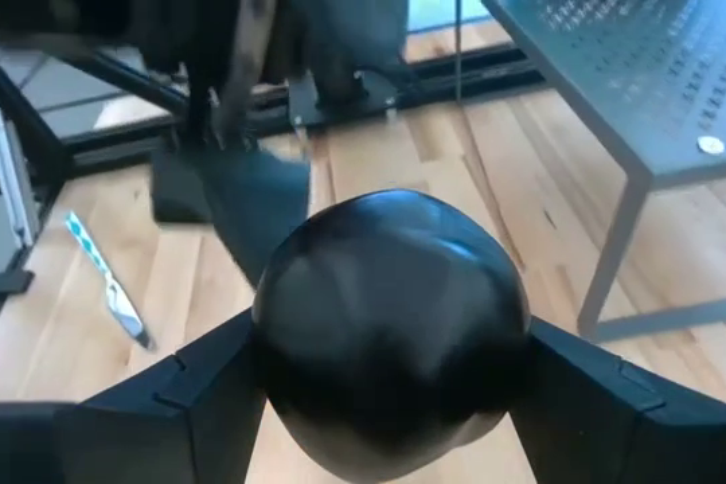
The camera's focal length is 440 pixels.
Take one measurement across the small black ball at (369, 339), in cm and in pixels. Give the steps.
Physical size ≈ 5.0 cm
Opposite edges: (267, 391), (513, 267)
Apparent size = sqrt((513 - 267)^2 + (391 - 267)^2) = 275 px
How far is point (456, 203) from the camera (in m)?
0.405
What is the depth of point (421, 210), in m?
0.077
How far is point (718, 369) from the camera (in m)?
0.274
